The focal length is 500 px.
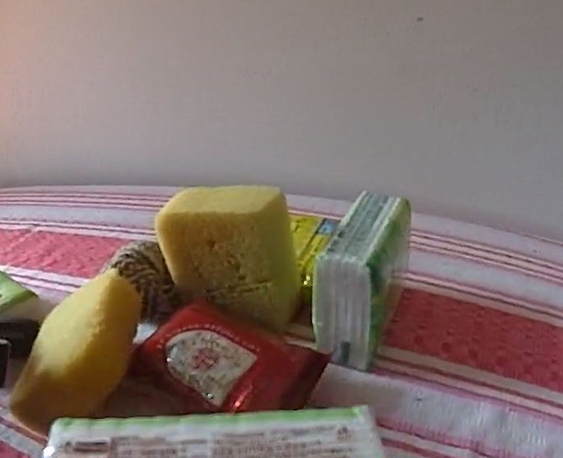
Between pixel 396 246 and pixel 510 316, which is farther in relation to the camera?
pixel 510 316

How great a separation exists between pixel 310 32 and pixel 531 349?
0.797 feet

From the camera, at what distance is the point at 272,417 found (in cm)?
8.9

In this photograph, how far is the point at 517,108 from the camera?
0.299m

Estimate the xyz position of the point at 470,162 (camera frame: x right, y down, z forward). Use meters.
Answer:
(0.129, -0.052, 0.329)

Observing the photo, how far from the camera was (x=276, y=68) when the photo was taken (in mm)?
353

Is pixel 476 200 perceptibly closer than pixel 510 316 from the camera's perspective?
No

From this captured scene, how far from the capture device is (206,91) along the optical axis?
38.1 centimetres

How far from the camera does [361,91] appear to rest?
338mm

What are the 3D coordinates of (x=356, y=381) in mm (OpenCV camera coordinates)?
(31, 61, 197)

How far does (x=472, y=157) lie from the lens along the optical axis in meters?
0.326

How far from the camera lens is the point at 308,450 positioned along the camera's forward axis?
0.081 metres

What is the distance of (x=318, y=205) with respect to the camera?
0.361m

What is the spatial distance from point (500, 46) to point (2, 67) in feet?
1.440

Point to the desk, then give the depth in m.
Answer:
(516, 422), 0.173 m

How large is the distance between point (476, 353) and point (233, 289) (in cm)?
11.3

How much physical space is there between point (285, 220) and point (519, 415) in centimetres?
12.5

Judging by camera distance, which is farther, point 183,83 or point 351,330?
point 183,83
